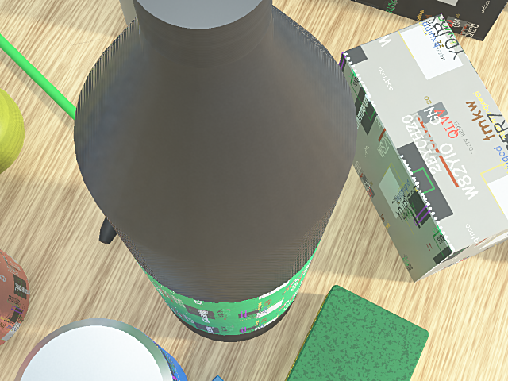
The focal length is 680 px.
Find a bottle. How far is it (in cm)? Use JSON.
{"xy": [217, 155], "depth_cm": 17.0}
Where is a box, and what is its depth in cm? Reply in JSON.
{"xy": [429, 145], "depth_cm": 37.1}
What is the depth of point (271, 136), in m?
0.17
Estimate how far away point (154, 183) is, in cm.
18.1
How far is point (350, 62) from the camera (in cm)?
38.6
